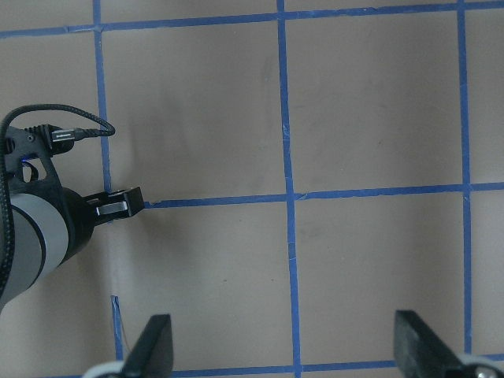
the blue tape at (116, 310) offset from gripper (L/R): 203mm to the left
forward distance from the jaw tips along the tool axis to the blue tape at (116, 310): 332mm
